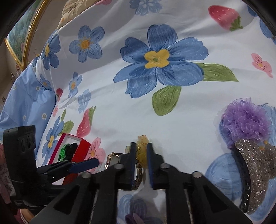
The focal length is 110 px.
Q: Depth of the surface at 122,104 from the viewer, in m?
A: 0.235 m
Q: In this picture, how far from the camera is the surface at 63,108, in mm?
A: 485 mm
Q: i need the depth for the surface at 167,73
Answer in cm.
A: 22.4 cm
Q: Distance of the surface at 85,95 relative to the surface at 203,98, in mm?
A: 400 mm
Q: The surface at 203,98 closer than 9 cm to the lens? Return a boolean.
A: false
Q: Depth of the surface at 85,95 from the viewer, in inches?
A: 14.9 in
